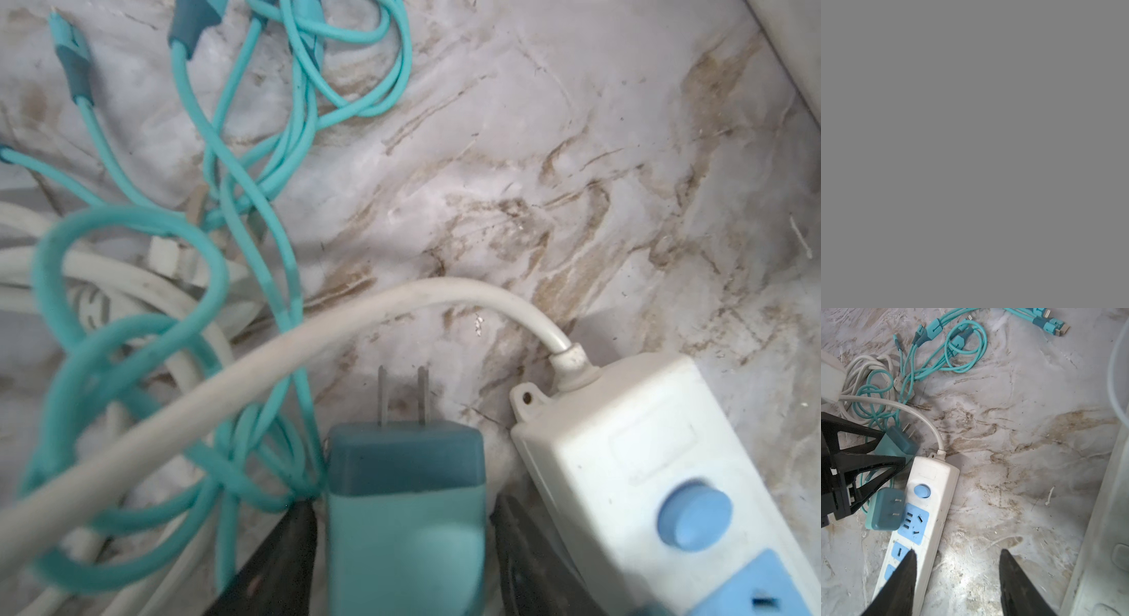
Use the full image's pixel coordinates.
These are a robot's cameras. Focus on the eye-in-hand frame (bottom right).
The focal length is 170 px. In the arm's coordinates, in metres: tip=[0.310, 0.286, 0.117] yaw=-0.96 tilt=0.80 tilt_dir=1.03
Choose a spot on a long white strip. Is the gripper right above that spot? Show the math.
Long white strip: pixel (1115, 510)
Spot straight below the gripper: (994, 535)
Offset right in the picture ~ 0.095 m
Offset up in the picture ~ 0.026 m
Picture right, in the arm's axes = (cos(yaw), sin(yaw)) = (cos(-0.96), sin(-0.96)) = (0.574, -0.819)
Picture up, in the arm's axes = (-sin(yaw), cos(yaw)) = (0.819, 0.574)
Move = offset right * picture right + offset up * picture up = 0.095 * (0.574, -0.819) + 0.026 * (0.819, 0.574) = (0.076, -0.063) m
Target = tip + move = (0.310, 0.286) + (0.076, -0.063) = (0.386, 0.223) m
Length of the move = sqrt(0.076**2 + (-0.063)**2) = 0.099 m
Lined up (within 0.02 m)? 0.099 >= 0.02, so no
